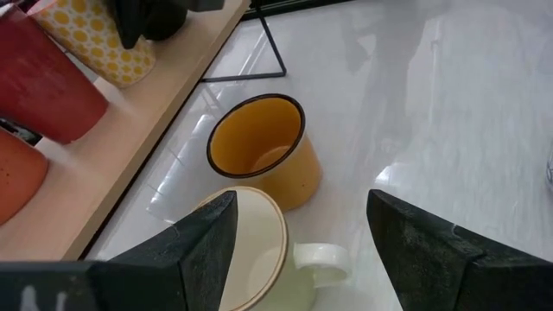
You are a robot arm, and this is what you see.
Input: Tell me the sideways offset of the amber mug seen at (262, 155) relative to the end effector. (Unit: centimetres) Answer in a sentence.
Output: To line the gripper up with the amber mug seen at (262, 155), it needs to move 3.3 cm to the left.
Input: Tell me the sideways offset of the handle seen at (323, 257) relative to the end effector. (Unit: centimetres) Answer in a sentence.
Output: To line the gripper up with the handle seen at (323, 257), it needs to move 2.0 cm to the right.
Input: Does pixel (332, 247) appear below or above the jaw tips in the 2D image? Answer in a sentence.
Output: In the 2D image, pixel (332, 247) is below the jaw tips.
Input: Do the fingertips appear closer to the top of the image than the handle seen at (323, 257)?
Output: Yes.
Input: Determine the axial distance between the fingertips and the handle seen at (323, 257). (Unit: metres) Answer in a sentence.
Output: Measured along the approach axis, the fingertips are short of the handle seen at (323, 257) by 0.058 m.
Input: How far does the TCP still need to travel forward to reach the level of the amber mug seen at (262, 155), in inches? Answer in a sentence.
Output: In the pointing direction, the distance still to close between the jaws and the amber mug seen at (262, 155) is 10.2 in.
